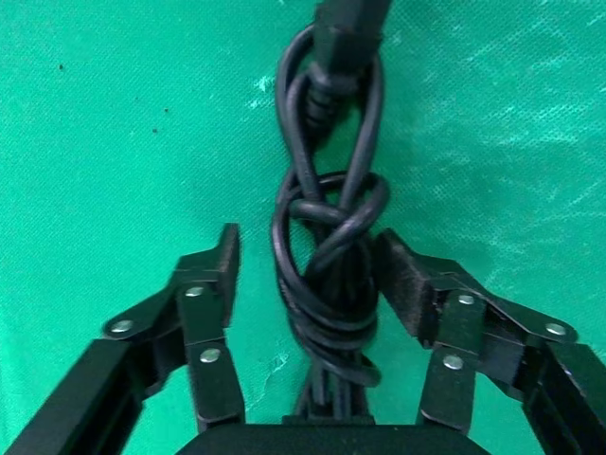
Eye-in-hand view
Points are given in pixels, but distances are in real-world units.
[request] Say how far the spot at (389, 145) is from the spot at (74, 193).
[reply] 0.141 metres.
[request] The spot at (86, 312) and the spot at (93, 157): distance?
[reply] 0.079 metres.
[request] Is it the spot at (86, 312) or the spot at (389, 145) that's farther from the camera?
[reply] The spot at (86, 312).
